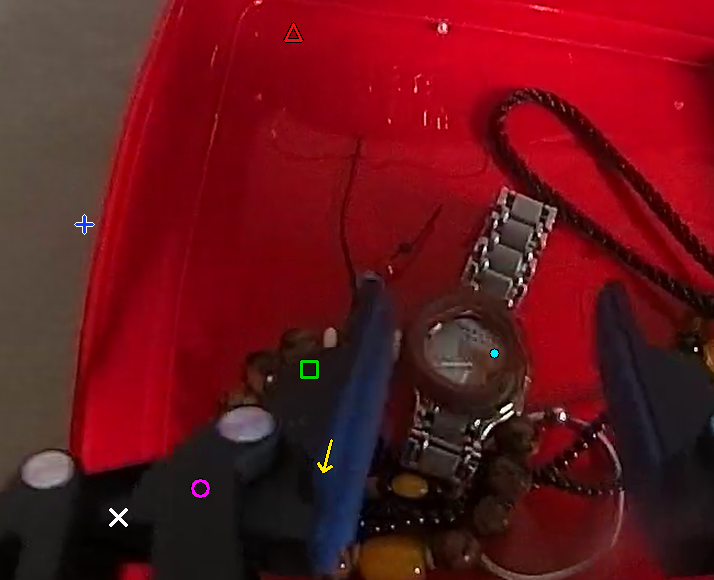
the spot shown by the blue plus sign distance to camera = 7.2 inches
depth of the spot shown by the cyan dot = 6.4 inches
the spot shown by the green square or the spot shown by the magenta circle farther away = the spot shown by the green square
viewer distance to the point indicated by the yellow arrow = 3.2 inches
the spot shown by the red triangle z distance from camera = 8.2 inches
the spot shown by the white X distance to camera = 3.1 inches
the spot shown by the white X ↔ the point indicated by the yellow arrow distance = 1.1 inches
